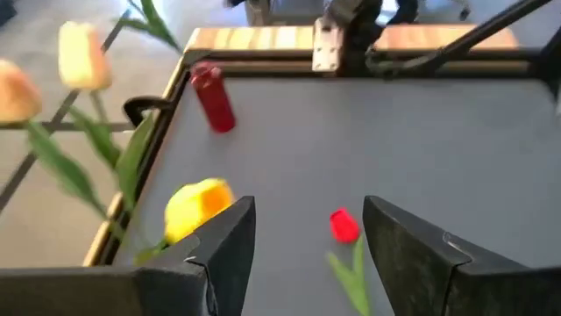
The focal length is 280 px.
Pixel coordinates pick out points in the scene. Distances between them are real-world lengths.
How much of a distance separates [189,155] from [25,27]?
3.055m

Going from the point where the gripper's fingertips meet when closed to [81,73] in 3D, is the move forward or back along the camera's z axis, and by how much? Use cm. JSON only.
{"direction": "forward", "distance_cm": 9.2}

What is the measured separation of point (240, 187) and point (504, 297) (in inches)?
17.33

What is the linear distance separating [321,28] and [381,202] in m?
0.662

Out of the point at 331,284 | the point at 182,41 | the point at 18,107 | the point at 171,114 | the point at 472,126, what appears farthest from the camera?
the point at 182,41

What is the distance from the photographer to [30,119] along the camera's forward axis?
8.22 inches

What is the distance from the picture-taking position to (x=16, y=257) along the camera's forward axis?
4.286ft

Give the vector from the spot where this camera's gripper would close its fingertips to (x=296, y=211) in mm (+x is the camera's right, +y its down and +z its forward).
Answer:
(11, 59, 331)

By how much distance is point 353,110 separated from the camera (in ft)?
1.797

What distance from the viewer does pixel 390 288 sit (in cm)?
8.5

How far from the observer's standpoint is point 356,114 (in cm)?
54.2

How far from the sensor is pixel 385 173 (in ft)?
1.528

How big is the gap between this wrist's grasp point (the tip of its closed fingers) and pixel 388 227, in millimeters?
33

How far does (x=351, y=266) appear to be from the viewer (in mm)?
389

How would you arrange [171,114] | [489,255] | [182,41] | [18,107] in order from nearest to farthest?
[489,255] < [18,107] < [171,114] < [182,41]

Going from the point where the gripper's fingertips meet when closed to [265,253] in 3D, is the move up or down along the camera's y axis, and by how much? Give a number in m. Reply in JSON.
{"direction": "down", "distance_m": 0.114}

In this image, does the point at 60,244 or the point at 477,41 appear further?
the point at 60,244

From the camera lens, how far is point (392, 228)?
8.2 centimetres

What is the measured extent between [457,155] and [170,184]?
48.8 centimetres

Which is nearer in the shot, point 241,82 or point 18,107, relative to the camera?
point 18,107

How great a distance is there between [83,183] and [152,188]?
246 mm

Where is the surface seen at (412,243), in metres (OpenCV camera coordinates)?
(0.033, 0.021, 0.072)

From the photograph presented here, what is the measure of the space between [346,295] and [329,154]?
22.6 centimetres

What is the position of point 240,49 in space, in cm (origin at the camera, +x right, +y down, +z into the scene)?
(-10.0, -25.9, 66.1)

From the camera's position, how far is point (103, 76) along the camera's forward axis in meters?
0.208

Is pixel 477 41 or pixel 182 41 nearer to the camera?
pixel 477 41

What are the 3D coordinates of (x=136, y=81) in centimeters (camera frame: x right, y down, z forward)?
(-101.9, -55.0, 195.3)
